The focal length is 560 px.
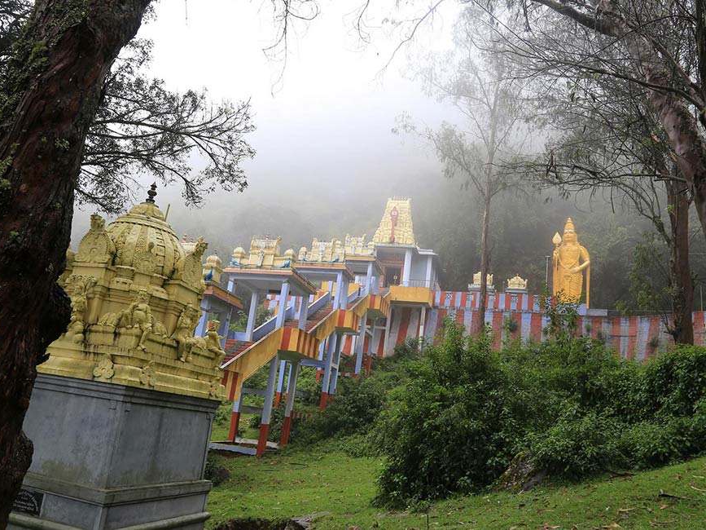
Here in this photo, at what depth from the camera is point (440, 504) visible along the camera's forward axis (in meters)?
6.63

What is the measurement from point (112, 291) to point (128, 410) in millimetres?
1506

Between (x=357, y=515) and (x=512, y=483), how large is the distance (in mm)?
1994

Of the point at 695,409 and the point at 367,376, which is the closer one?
the point at 695,409

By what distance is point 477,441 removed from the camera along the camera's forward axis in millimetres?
7309

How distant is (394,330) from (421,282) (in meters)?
3.50

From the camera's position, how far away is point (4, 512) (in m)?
2.42

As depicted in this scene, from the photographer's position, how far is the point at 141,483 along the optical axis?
5489 millimetres

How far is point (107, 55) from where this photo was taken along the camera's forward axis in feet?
9.42

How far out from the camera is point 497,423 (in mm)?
7567

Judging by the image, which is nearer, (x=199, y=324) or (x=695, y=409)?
(x=695, y=409)

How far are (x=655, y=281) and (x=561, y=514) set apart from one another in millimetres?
20927

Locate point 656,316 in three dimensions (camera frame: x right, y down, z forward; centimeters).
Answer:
(1170, 199, 2129)

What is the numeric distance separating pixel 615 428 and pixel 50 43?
7.39 metres

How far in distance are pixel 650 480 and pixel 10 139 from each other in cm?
608

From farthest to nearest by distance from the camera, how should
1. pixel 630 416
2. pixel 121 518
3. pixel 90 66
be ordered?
pixel 630 416
pixel 121 518
pixel 90 66

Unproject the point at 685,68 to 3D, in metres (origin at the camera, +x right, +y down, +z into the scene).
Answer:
(4.79, -2.83, 7.96)

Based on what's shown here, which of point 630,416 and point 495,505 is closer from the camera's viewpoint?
point 495,505

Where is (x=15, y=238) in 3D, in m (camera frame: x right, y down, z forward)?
(-1.43, -0.11, 2.36)

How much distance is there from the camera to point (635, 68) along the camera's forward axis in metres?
7.94

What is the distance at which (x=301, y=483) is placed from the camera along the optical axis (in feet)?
36.1

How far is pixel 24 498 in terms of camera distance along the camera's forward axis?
524 cm

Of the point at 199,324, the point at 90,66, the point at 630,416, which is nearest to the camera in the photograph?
the point at 90,66
